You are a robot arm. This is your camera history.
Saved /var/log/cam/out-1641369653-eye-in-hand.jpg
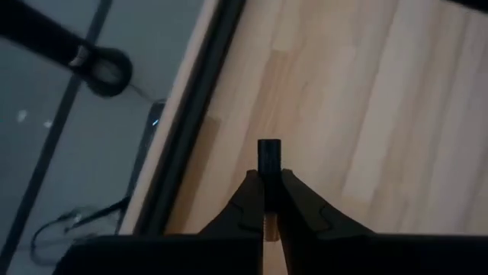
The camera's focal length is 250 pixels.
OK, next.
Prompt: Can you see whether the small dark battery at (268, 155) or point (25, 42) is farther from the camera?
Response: Between the small dark battery at (268, 155) and point (25, 42), the greater distance from the camera belongs to point (25, 42).

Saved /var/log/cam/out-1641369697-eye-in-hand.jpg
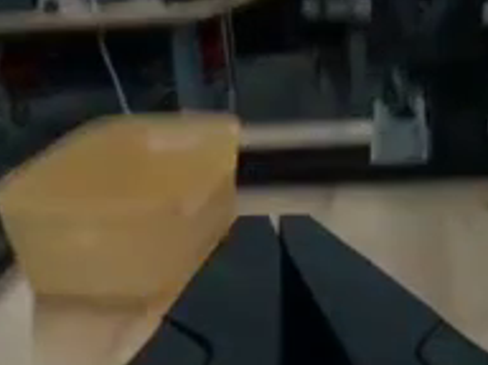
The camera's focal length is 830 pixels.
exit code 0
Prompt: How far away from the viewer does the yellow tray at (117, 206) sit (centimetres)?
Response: The depth of the yellow tray at (117, 206) is 58.0 cm.

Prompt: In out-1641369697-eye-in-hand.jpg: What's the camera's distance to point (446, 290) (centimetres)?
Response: Along the camera's viewing axis, point (446, 290) is 55.5 cm out.

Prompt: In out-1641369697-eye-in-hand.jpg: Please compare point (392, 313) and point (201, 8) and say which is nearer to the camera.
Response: For point (392, 313) versus point (201, 8), closer to the camera is point (392, 313).

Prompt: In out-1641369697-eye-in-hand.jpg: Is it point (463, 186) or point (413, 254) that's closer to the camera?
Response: Comparing point (463, 186) with point (413, 254), the nearer to the camera is point (413, 254).

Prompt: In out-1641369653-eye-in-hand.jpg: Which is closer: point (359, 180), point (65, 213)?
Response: Of point (359, 180) and point (65, 213), the lower depth value goes to point (359, 180).

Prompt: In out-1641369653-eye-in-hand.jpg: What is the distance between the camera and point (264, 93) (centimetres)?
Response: Point (264, 93) appears at a camera distance of 21.1 cm.

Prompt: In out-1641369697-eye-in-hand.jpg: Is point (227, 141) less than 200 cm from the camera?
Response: yes

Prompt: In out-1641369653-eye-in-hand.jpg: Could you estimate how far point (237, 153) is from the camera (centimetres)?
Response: The camera's distance to point (237, 153) comes out to 20.9 cm.

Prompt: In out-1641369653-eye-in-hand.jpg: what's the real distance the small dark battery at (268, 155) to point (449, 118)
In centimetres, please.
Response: The small dark battery at (268, 155) and point (449, 118) sit about 17.1 cm from each other.

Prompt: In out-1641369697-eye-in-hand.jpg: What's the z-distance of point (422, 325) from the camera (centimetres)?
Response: The range from the camera to point (422, 325) is 7.6 cm.

